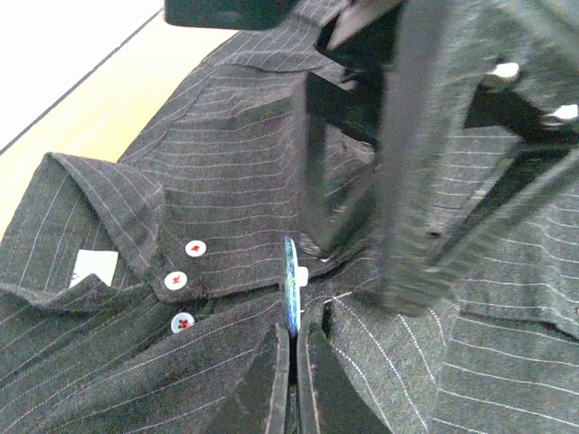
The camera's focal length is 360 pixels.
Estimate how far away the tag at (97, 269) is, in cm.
20.7
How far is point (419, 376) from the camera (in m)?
0.140
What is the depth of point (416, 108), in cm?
7.8
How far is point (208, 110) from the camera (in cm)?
26.9
